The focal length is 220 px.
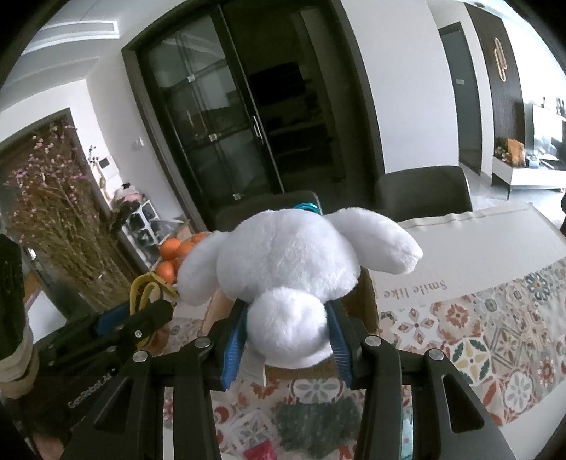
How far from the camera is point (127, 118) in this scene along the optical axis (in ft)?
3.859

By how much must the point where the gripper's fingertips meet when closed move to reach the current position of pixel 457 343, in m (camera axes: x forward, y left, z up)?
(0.133, -0.298, -0.138)

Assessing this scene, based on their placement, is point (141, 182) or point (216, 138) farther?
point (141, 182)

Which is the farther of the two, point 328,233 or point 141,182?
point 141,182

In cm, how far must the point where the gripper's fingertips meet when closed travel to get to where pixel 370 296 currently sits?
16.7

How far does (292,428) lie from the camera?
228 mm

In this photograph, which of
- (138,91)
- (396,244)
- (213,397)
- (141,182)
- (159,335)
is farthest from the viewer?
(141,182)

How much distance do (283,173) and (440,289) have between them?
139.5 centimetres

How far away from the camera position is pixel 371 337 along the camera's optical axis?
7.6cm

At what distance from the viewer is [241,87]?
113.4 cm

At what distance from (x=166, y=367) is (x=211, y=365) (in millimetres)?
20

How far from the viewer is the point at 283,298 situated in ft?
0.303

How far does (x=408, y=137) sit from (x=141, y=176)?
6.716ft

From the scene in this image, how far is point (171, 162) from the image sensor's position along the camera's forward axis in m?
1.473

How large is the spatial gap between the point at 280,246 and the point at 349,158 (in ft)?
5.112

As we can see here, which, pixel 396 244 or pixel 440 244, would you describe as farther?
pixel 440 244

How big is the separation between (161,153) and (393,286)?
1.707 m

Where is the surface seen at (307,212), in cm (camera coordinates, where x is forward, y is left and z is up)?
(11.8, -1.2, 1.7)

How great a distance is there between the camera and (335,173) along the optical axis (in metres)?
1.543

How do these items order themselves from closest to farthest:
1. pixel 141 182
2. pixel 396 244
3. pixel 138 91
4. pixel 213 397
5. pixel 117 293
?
pixel 396 244 < pixel 213 397 < pixel 117 293 < pixel 138 91 < pixel 141 182

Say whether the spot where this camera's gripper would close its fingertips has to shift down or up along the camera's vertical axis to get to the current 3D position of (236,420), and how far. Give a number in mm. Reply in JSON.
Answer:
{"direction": "down", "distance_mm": 266}

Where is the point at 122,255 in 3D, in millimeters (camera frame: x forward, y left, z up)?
(1657, 1571, -112)

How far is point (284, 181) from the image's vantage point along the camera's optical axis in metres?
1.605

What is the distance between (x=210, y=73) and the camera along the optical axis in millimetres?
1084

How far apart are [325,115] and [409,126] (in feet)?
1.860

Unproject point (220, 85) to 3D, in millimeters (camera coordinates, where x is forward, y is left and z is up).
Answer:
(1141, 444, 1066)

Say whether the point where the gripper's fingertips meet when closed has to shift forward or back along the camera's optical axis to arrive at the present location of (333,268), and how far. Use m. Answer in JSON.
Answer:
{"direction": "back", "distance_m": 0.027}
